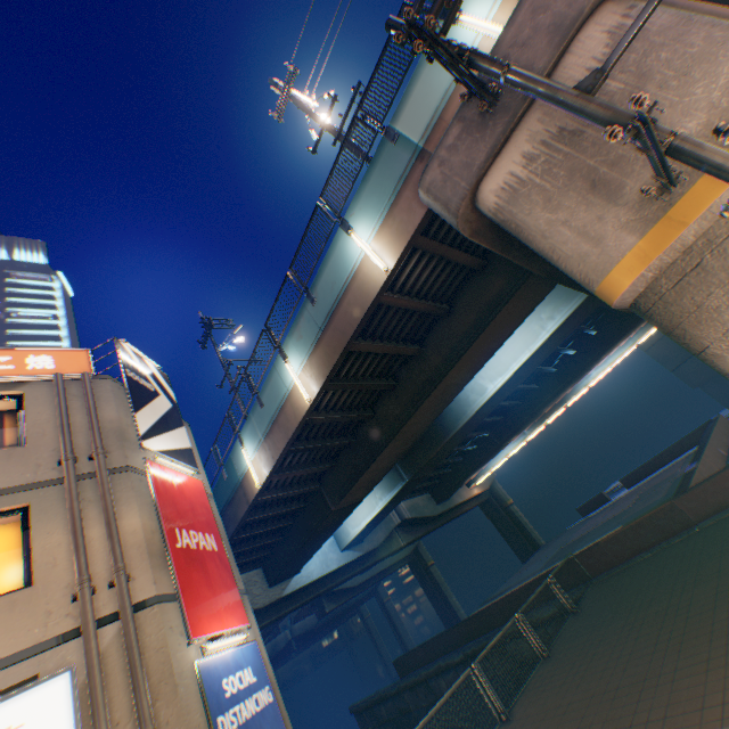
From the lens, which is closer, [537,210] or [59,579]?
[537,210]

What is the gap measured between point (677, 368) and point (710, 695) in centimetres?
4157

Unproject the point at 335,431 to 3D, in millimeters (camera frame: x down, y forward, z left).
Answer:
(2698, 14758, 1176)

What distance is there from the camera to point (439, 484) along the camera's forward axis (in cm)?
3244

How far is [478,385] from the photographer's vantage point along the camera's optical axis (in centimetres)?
1727

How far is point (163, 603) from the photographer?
7098 mm

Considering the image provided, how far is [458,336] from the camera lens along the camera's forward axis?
11.8 m

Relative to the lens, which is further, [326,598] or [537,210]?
[326,598]

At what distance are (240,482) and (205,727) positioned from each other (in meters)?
9.88

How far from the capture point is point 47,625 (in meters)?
6.08

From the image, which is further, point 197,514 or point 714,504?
point 714,504

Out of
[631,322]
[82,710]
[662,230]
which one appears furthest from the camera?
[631,322]

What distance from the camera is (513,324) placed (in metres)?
12.1

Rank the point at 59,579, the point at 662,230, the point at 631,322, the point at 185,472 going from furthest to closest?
the point at 631,322 → the point at 185,472 → the point at 59,579 → the point at 662,230

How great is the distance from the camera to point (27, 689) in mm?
5359

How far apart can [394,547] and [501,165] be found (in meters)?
28.9

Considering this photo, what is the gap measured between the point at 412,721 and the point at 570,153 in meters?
27.1

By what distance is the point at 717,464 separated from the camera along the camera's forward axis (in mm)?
16297

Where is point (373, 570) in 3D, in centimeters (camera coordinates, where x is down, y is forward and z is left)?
(2346, 4159, -97)

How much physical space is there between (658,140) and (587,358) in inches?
939

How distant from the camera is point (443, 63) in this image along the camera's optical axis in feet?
16.0

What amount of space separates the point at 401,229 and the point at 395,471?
50.8 feet

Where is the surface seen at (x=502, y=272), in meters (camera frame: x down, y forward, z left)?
(-2.70, 10.73, -4.07)
